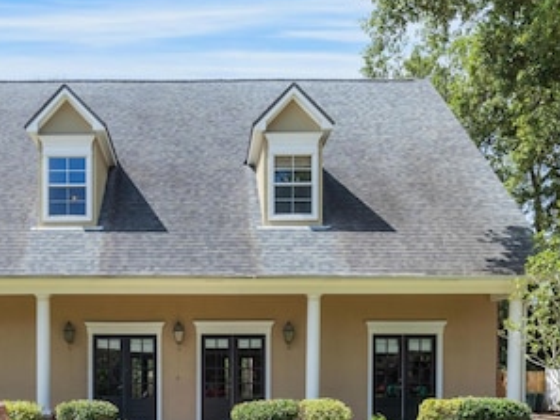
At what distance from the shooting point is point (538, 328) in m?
17.1

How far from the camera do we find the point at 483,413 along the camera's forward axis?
56.8ft

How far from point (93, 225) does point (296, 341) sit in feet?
16.8

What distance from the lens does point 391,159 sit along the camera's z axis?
22202 millimetres

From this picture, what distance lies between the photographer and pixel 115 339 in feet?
64.1

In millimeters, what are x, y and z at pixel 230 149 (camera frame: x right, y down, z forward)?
(-1207, -1465, 22091)

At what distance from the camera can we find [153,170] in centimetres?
2129

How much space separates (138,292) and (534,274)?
7.69 m

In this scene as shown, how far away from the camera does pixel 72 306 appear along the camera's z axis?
19441 mm

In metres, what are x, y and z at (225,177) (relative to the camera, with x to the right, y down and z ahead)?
(-1.29, -0.75, 21.20)

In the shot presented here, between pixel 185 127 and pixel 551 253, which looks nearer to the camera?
pixel 551 253

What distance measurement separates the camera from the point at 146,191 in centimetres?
2066

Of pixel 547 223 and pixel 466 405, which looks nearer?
pixel 466 405

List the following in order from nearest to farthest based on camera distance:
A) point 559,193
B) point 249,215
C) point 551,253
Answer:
point 551,253 → point 249,215 → point 559,193

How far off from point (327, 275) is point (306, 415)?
2.95 meters

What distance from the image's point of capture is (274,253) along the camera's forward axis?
19.0 meters

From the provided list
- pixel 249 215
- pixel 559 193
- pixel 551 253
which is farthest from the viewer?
pixel 559 193

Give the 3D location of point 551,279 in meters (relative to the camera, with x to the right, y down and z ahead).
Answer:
(4.92, 1.29, 17.24)

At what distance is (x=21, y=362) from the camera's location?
1923cm

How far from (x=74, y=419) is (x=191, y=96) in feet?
33.1

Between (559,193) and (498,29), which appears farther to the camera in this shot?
(559,193)

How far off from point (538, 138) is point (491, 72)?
4.75 metres

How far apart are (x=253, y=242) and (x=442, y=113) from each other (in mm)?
7191
